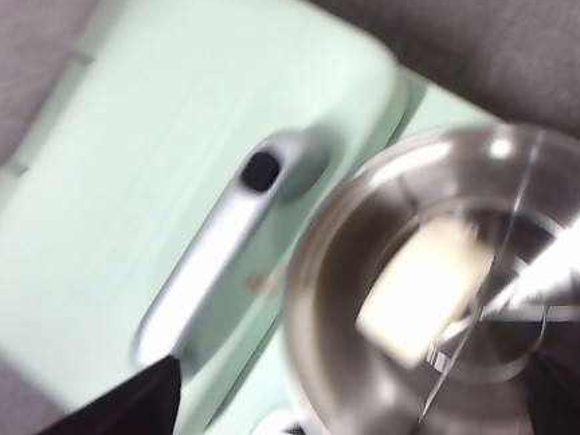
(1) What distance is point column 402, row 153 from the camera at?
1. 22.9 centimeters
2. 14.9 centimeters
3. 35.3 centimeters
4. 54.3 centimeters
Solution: 1. 22.9 centimeters
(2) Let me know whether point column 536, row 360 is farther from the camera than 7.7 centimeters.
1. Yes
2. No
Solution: 1. Yes
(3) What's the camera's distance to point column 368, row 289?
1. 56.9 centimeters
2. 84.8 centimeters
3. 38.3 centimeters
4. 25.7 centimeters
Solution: 4. 25.7 centimeters
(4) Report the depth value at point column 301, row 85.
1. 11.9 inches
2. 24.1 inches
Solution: 1. 11.9 inches
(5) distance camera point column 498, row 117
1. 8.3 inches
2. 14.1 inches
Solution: 2. 14.1 inches
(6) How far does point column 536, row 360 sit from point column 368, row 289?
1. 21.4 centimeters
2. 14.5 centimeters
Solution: 2. 14.5 centimeters
